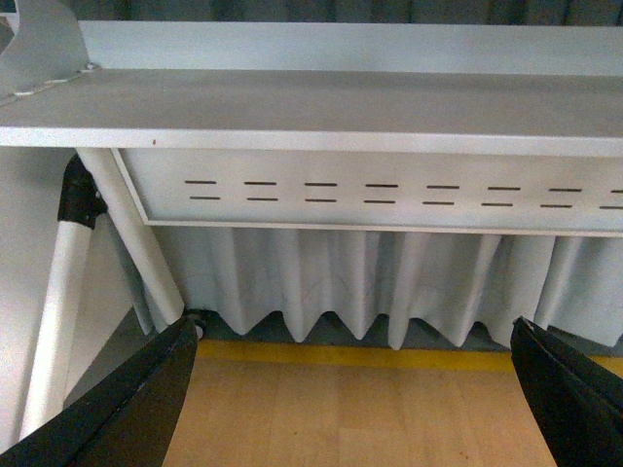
I'd like the distance from the camera to the white table leg at <58, 291>.

around 491mm

What's the camera's distance to point <379, 271>?

around 772mm

Depth reading at point <100, 161>?

around 481mm

Point <122, 450> — depth?

around 69mm

Is distance camera to point <178, 286> smaller than 390mm? Write 1 for yes and 0 for no.

0

